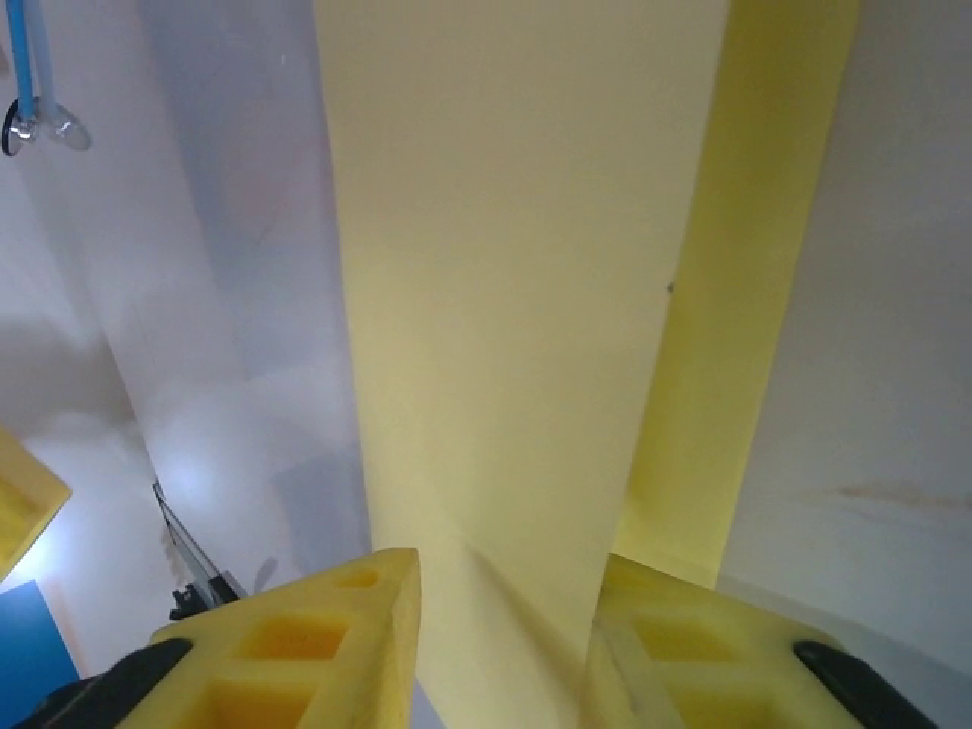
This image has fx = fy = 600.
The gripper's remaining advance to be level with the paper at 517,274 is 0.010 metres.
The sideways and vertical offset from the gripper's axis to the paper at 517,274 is 0.003 metres right and 0.047 metres up.
